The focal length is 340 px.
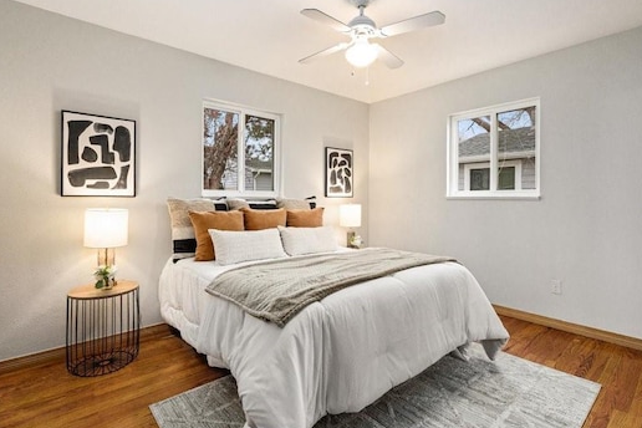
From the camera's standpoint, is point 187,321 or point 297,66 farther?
point 297,66

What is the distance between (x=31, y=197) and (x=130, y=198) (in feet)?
2.08

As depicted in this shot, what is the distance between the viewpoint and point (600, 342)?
9.55ft

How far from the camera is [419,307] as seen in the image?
6.68ft

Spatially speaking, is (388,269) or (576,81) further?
(576,81)

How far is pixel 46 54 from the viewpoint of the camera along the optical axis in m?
2.57

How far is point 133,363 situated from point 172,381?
45cm

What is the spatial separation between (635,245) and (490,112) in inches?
71.6

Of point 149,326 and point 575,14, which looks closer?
point 575,14

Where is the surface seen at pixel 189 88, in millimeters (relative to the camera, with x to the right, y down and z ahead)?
(-1255, -1204, 3283)

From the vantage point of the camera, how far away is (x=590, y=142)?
9.73 ft

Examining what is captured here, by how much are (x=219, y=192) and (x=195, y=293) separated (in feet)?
4.59

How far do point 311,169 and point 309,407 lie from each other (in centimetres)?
306

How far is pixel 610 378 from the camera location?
232 cm

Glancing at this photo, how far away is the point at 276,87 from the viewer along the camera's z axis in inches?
155

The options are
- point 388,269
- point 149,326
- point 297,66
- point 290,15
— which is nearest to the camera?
point 388,269

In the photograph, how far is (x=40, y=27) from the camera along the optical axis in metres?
2.55

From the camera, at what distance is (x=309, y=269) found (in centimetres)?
224

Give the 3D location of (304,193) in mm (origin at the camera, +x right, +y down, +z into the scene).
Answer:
(-200, -256, 4194)

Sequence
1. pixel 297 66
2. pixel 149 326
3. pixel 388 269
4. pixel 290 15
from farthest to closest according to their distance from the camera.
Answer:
pixel 297 66 → pixel 149 326 → pixel 290 15 → pixel 388 269

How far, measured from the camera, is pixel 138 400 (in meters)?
2.11

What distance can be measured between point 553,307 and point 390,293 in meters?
2.29

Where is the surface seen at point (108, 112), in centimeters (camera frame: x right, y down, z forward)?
(-175, -84, 285)
